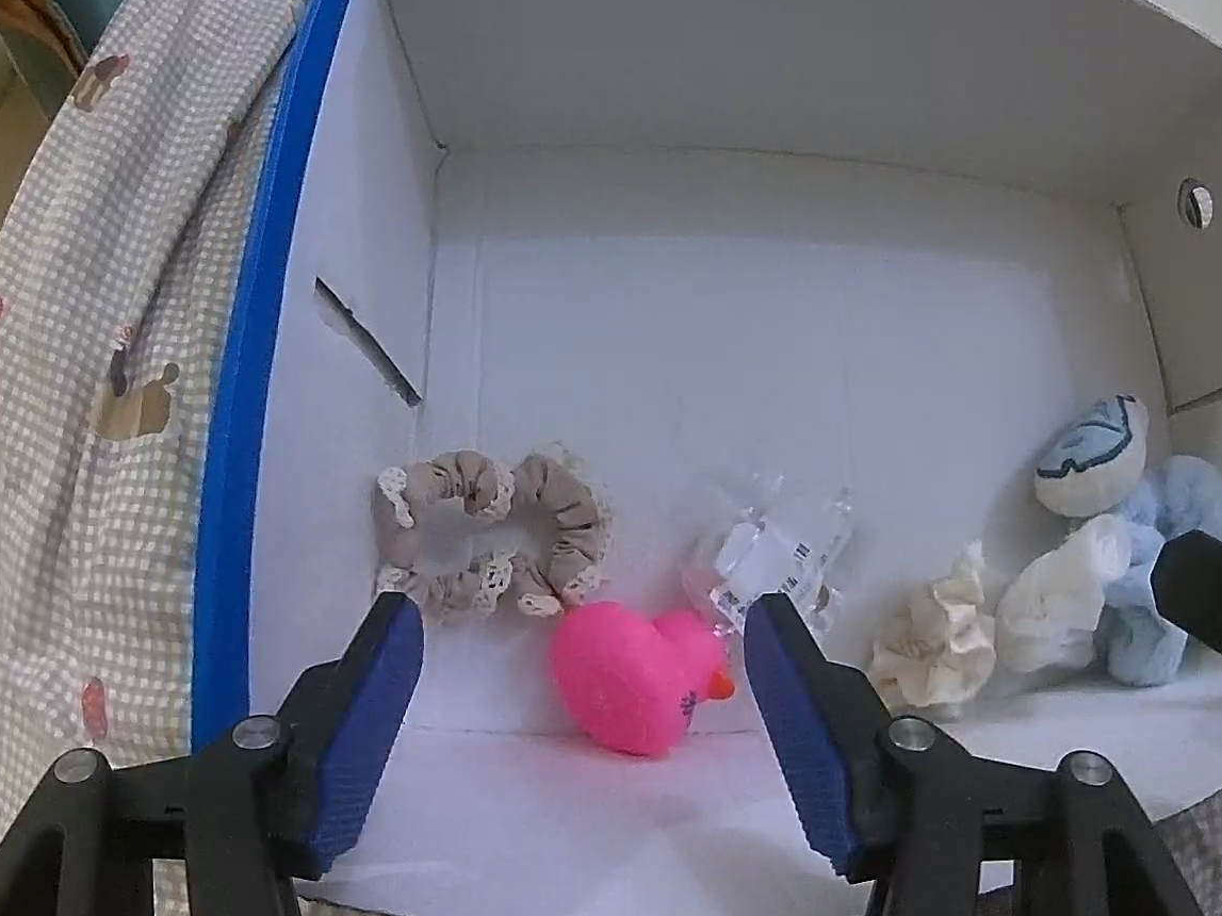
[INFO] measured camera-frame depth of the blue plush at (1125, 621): 0.16 meters.
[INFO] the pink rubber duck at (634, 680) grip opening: 0.04 meters.
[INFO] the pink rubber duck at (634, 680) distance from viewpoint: 0.16 meters.
